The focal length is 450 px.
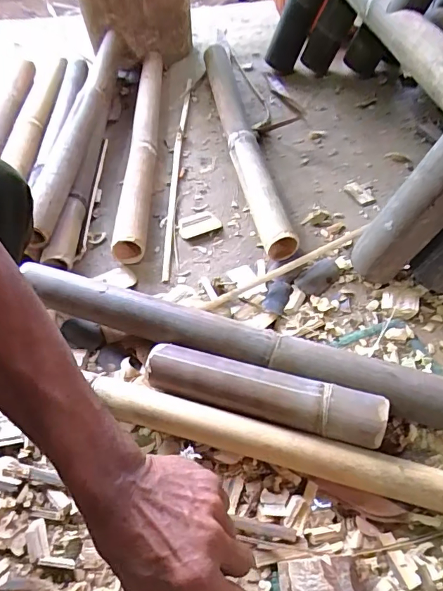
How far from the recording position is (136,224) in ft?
2.228

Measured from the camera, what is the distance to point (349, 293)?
62.5 cm

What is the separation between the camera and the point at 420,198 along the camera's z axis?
523 millimetres

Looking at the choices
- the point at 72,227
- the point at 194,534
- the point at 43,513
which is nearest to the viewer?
the point at 194,534

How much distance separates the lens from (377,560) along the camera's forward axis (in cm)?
42.8

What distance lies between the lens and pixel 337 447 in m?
0.453

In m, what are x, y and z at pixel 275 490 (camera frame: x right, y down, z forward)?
(0.058, 0.205, 0.472)

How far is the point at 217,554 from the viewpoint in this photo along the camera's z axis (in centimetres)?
30.3

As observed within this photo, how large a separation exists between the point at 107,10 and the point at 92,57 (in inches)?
4.45

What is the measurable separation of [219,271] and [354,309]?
20.4cm

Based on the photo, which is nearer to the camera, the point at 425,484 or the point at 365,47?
the point at 425,484

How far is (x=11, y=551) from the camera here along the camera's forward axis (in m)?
0.455

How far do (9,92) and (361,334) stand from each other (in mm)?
850

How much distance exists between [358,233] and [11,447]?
0.522 metres

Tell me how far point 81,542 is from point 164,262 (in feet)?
1.258

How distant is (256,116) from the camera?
909 mm

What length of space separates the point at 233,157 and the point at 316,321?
1.148 ft

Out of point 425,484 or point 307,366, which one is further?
point 307,366

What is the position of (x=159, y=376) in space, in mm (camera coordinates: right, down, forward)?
(-70, 92, 509)

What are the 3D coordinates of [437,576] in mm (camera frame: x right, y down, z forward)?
(201, 262, 417)

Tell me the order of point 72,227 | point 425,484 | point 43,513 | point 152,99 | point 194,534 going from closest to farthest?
point 194,534, point 425,484, point 43,513, point 72,227, point 152,99

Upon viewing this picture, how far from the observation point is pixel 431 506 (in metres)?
0.430

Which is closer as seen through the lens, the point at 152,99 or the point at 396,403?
the point at 396,403
